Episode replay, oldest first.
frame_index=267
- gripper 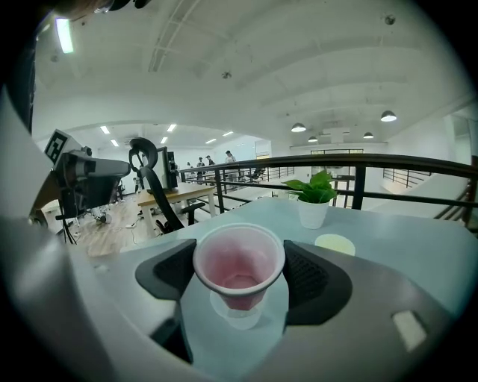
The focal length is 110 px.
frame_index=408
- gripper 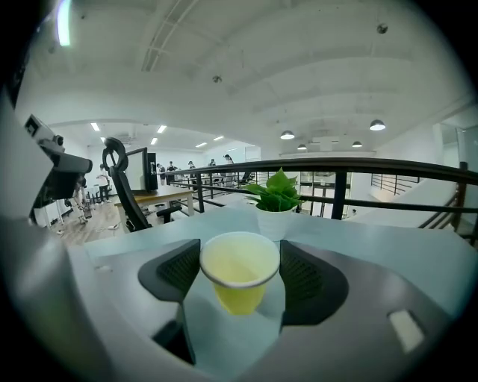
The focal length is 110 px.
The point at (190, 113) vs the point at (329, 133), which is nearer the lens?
point at (190, 113)
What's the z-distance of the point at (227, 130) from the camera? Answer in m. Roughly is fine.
3.8
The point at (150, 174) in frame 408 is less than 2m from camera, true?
yes
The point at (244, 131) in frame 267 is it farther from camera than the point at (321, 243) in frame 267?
yes
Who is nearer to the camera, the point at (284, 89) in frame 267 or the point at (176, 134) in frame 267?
point at (284, 89) in frame 267
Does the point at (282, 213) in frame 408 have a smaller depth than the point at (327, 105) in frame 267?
yes
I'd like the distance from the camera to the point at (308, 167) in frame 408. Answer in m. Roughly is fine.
0.6
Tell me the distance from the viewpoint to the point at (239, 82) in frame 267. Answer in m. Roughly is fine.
2.9
